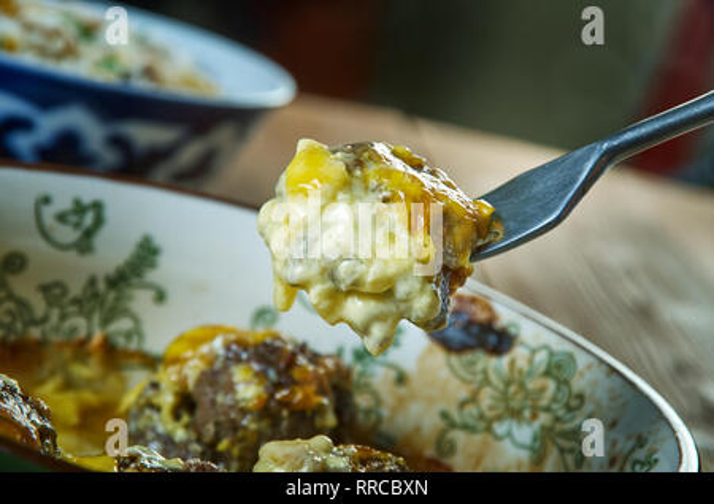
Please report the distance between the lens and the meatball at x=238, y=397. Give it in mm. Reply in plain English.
From the look of it, the meatball at x=238, y=397 is 284 millimetres from the camera.
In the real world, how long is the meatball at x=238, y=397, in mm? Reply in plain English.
Taking its longest dimension, the meatball at x=238, y=397 measures about 48 millimetres.
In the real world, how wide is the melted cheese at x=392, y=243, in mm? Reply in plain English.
The real width of the melted cheese at x=392, y=243 is roughly 40 millimetres.
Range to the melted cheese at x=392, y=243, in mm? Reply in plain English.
Relative to the camera, the melted cheese at x=392, y=243 sits at a depth of 239 millimetres.
